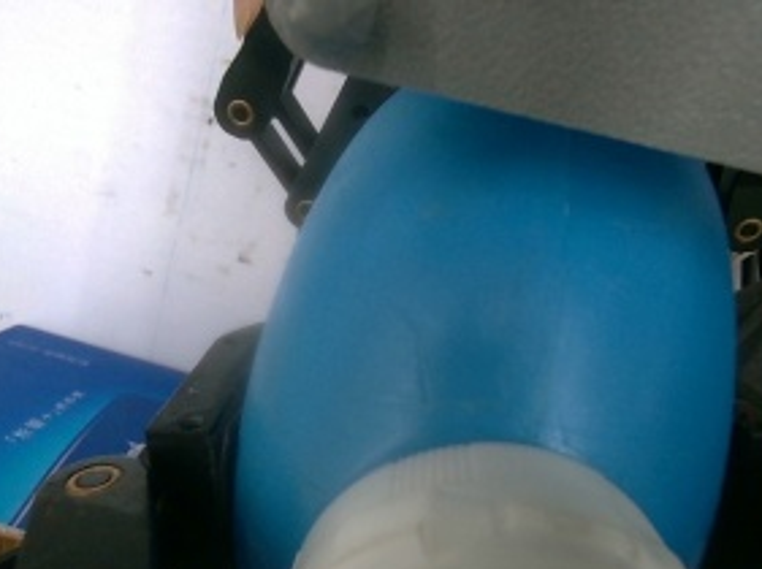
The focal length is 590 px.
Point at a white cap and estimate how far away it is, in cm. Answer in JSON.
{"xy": [484, 548], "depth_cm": 4.9}
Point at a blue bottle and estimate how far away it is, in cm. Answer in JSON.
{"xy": [503, 307], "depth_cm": 6.6}
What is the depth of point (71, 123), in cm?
32.0
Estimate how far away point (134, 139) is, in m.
0.32
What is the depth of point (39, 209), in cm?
33.4
